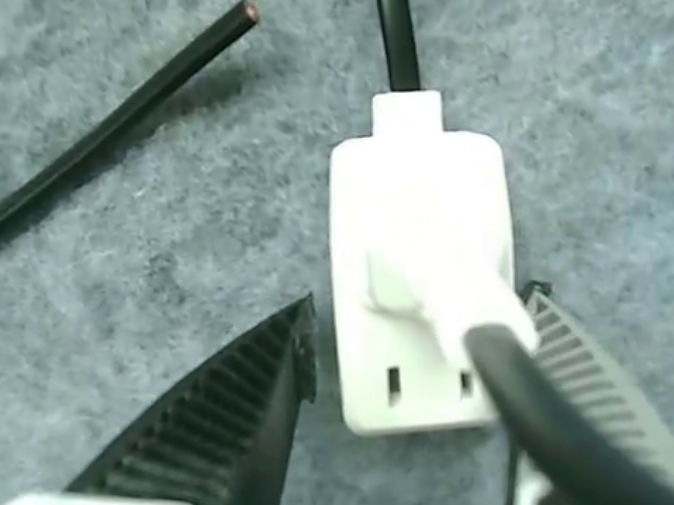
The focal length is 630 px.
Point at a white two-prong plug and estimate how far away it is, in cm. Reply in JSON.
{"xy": [421, 231], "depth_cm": 9.3}
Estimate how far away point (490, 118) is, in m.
0.113
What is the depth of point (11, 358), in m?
0.126
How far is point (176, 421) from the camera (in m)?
0.094
